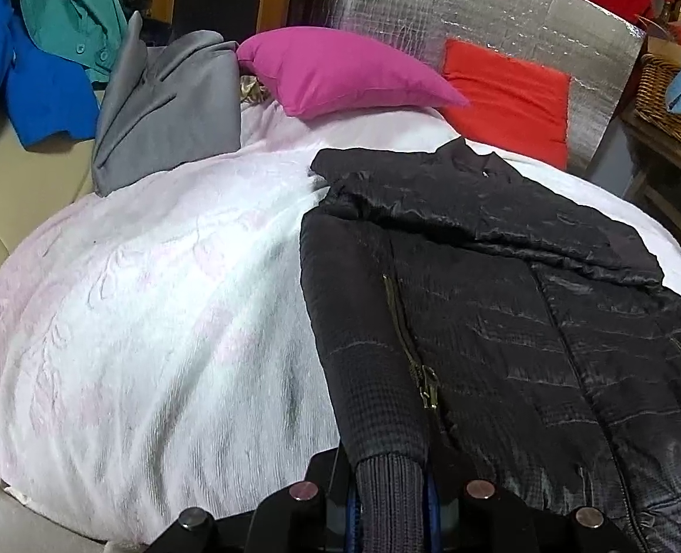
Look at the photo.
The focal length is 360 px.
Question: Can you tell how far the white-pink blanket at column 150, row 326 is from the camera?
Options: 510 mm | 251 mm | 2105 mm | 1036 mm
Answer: 251 mm

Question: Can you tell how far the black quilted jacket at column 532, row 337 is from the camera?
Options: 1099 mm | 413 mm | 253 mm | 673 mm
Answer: 253 mm

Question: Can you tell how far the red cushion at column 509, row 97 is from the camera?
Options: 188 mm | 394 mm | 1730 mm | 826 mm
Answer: 826 mm

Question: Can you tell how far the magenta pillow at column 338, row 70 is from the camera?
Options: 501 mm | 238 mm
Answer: 501 mm

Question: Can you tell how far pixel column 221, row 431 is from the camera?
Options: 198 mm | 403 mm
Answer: 198 mm

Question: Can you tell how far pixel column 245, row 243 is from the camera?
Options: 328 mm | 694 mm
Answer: 328 mm

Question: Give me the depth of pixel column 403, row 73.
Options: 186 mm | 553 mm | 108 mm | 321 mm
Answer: 553 mm

